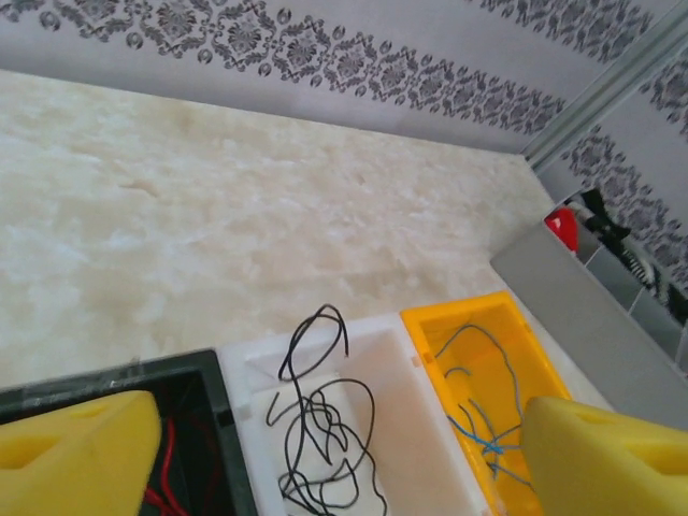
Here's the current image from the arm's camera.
In the comparison between the white bin seen at x=425, y=473 and the spot at pixel x=224, y=168, the closer to the camera is the white bin seen at x=425, y=473.
The estimated depth of the spot at pixel x=530, y=128 from the camera is 657 mm.
The 3D distance between the spot at pixel x=491, y=323 and the white bin seen at x=425, y=473 comes to 138 mm.
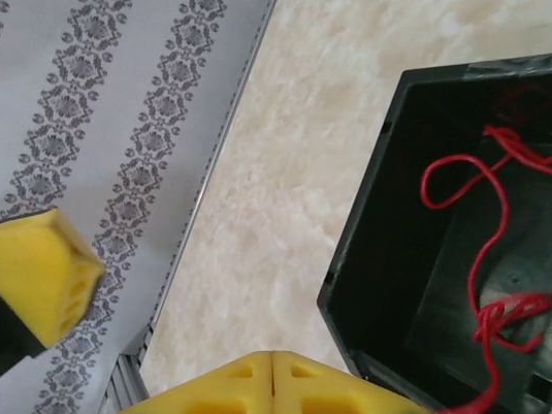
In the comparison between the spot at pixel x=261, y=273 and the spot at pixel x=1, y=32, the closer to the camera is the spot at pixel x=261, y=273.
The estimated depth of the spot at pixel x=533, y=235 from the camera is 222 mm.
The 3D distance between the spot at pixel x=261, y=273 and the spot at pixel x=533, y=235 comes to 258 mm.
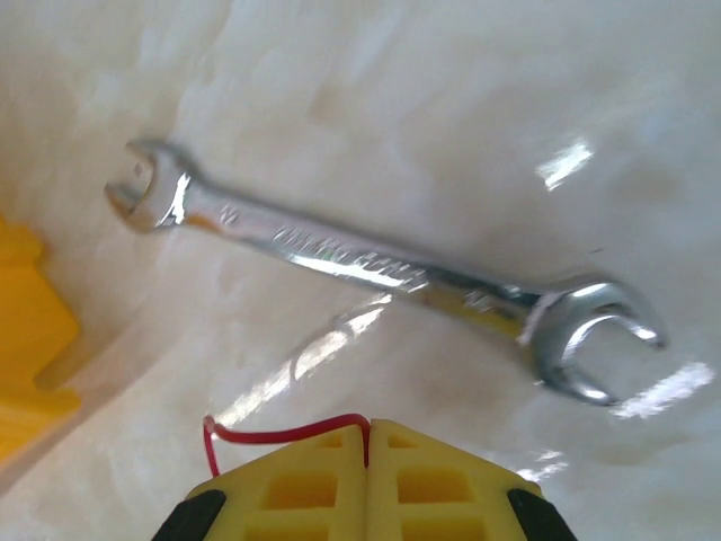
The estimated depth of the spot at pixel x=665, y=454 from the camera is 105 mm.
The 3D distance between the steel wrench seen at x=372, y=265 and the spot at pixel x=100, y=448 comes to 115 mm.
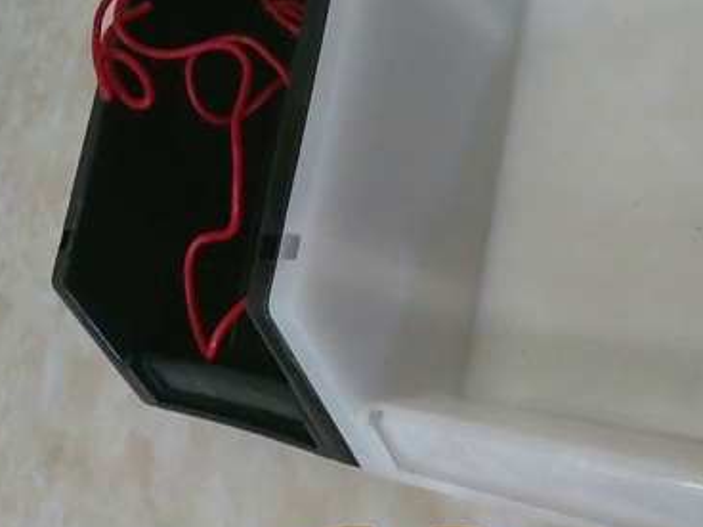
The estimated depth of the spot at pixel x=446, y=388 from the camera is 237 mm.
The 3D distance between the spot at pixel x=178, y=195 and the spot at pixel x=295, y=503 comes to 128 mm.
